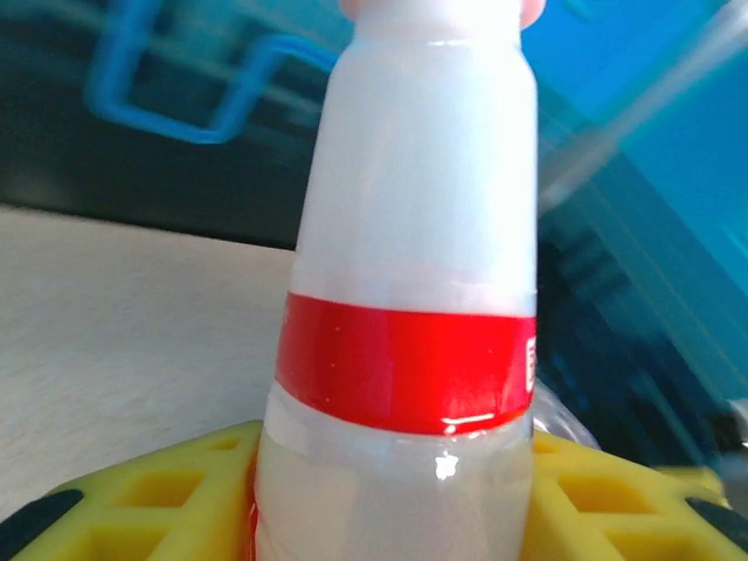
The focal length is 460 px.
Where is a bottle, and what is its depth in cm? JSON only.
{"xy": [395, 455], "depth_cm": 5.8}
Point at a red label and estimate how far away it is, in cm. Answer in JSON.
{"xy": [422, 373], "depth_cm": 6.0}
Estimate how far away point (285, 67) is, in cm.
46.3
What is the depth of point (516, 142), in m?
0.068
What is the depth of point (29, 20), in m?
0.350
